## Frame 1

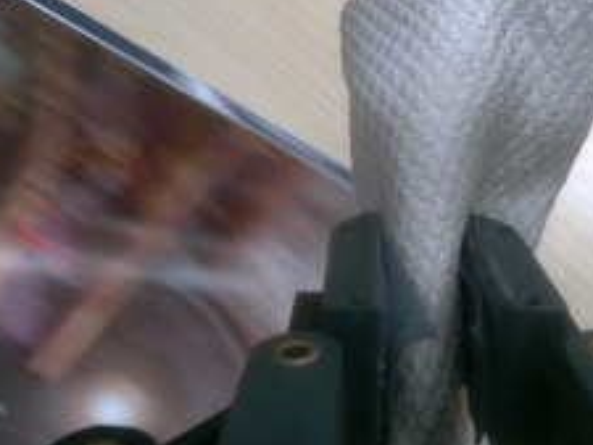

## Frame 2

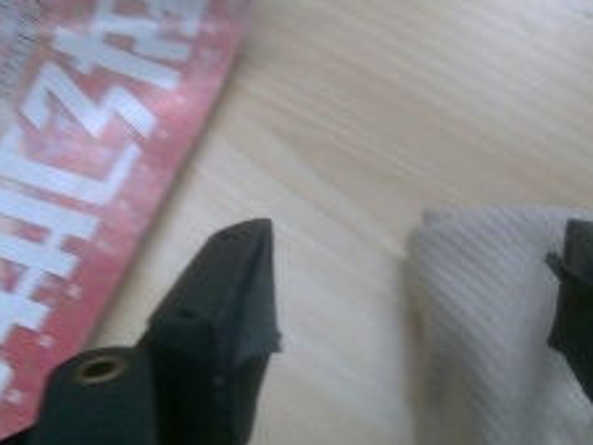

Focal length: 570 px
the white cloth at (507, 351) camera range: 14 cm.
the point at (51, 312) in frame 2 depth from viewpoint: 16 cm.
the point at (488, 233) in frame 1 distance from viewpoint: 9 cm.
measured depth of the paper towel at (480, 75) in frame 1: 9 cm.
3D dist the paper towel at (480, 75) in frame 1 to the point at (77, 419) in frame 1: 17 cm.
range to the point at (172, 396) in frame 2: 7 cm.
